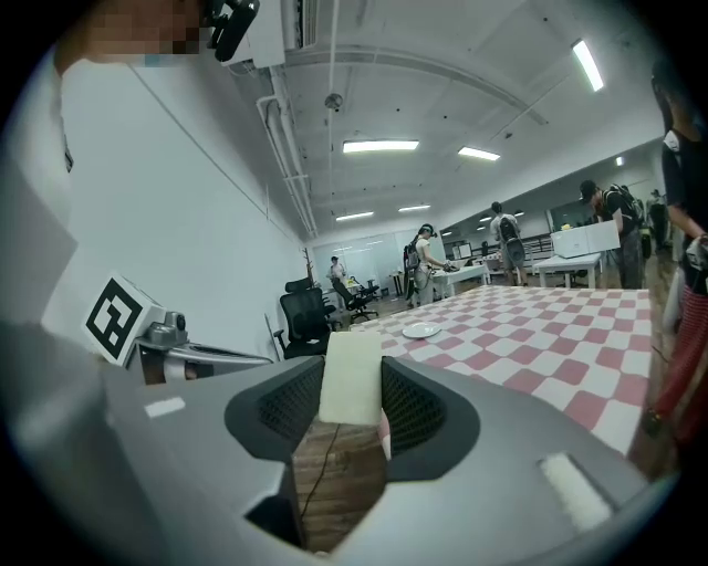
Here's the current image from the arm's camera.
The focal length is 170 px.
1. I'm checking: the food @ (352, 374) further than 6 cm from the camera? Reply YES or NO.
YES
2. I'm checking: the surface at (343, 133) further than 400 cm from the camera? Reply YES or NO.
NO
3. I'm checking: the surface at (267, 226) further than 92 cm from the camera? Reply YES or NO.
YES
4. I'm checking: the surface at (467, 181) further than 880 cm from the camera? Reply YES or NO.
NO
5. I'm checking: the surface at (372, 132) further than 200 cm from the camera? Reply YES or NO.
YES
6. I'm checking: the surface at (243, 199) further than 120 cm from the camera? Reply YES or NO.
YES
